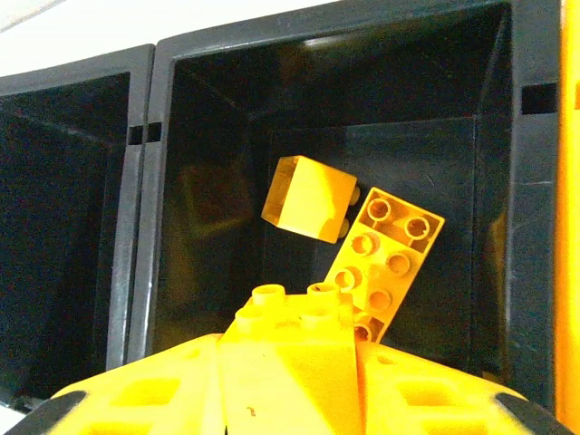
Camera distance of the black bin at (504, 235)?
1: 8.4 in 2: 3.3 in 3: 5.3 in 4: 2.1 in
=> 2
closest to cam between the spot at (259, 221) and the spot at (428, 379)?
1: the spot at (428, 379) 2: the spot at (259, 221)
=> 1
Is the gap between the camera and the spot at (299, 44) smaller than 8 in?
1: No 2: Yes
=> 2
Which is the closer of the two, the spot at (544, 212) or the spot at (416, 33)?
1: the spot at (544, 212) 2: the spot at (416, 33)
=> 1
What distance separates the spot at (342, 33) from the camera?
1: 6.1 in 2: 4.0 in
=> 2
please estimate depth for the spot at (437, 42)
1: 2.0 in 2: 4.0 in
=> 2
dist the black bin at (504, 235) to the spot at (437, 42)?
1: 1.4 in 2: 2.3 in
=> 2
